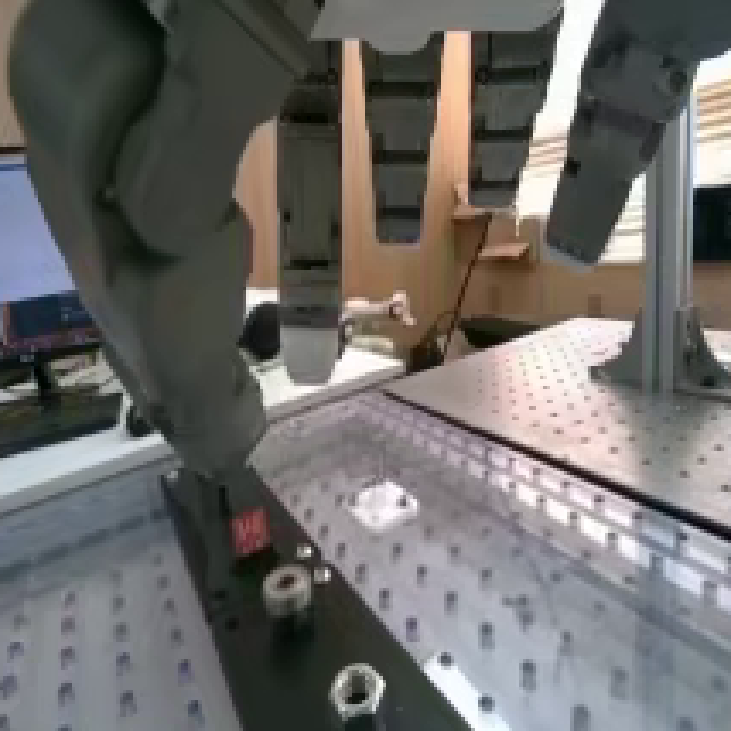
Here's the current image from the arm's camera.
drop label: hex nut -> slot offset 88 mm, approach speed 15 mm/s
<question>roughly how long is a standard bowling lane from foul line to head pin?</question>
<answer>60 feet, about 18.3 m</answer>
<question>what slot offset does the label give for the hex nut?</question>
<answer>The label gives a slot offset of 88 mm.</answer>
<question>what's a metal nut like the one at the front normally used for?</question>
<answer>It threads onto a bolt to fasten parts together.</answer>
<question>The point at (x=360, y=684): more than 0.4 m from the lens or not? True or false?</question>
<answer>false</answer>
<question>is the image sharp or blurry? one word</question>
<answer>Blurry</answer>
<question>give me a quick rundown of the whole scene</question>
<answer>A grey robot hand hangs over a workbench with a black bar, a couple of metal nuts and a small red piece on it. Around it are clear sheets over a surface with rows of holes, plus a metal table with a grid of holes and an upright post. A lit screen is on the left, with wood-toned panels in the background.</answer>
<question>Looking from the camera, how much further away is point (x=107, y=384) than point (x=237, y=684), in m? Digits only.</question>
<answer>0.843</answer>
<question>please estimate depth for the rounder nut at (x=288, y=585)
Report lengths in m. Digits only.</question>
<answer>0.233</answer>
